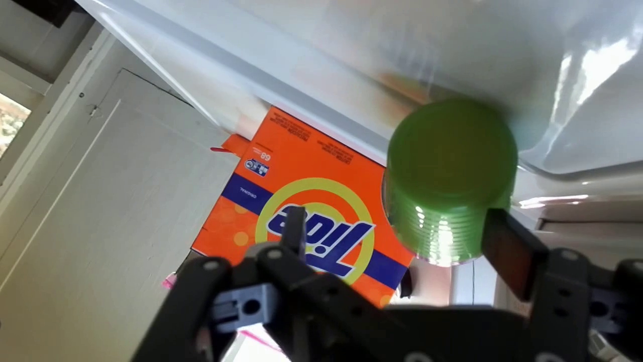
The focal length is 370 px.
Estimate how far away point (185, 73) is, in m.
0.53
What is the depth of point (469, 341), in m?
0.08
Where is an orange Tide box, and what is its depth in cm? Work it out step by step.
Location: (302, 161)
Endpoints: (230, 176), (403, 271)
Span in the image = √((403 - 230)² + (271 - 176)²) = 197 px
Real span ≈ 22.0 cm
Distance from the camera = focal length · real span / span in the image = 370 · 22.0 / 197 = 41.3 cm
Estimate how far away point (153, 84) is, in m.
1.35
